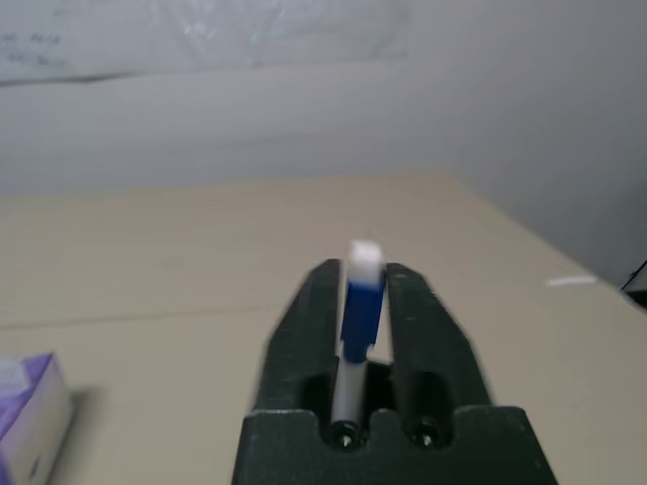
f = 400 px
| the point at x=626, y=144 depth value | 4.5 ft. |
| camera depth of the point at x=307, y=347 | 0.3 ft. |
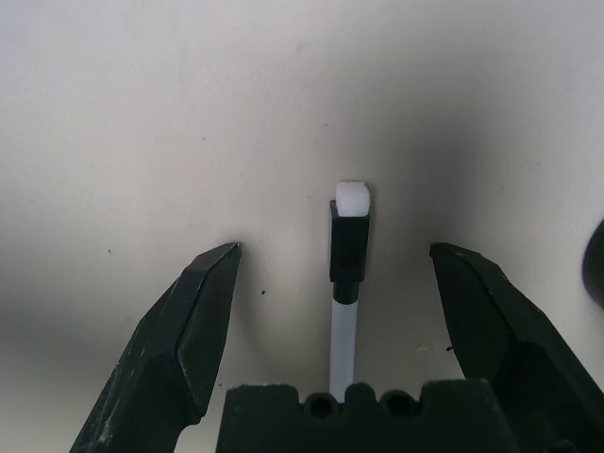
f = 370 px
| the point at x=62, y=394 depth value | 0.5 ft. |
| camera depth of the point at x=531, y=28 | 0.3 ft. |
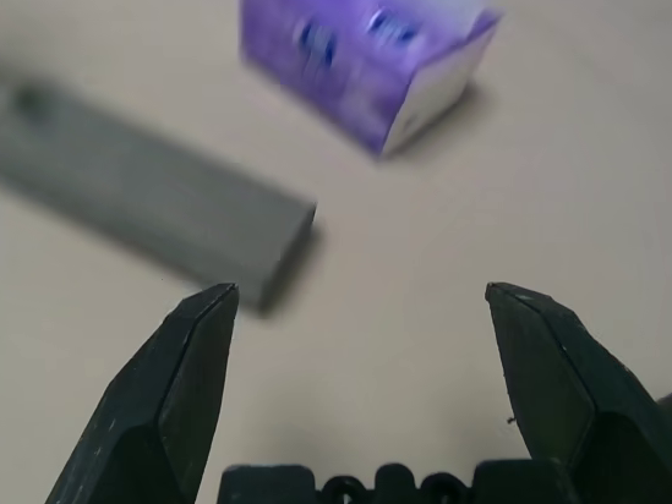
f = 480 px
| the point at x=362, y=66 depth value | 0.8 ft. |
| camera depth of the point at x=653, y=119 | 1.2 ft. |
